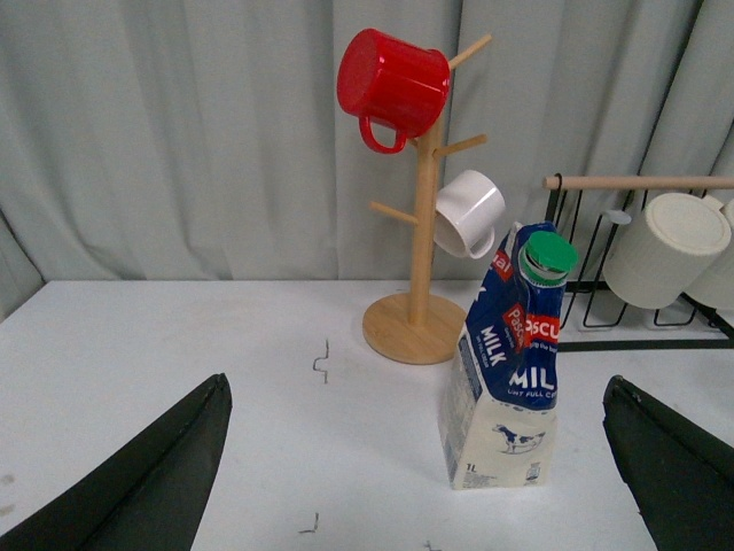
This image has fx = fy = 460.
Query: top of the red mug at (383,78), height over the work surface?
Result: 31.0 cm
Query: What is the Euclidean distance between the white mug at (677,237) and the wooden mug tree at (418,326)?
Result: 26.8 cm
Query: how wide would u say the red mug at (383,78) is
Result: 9.1 cm
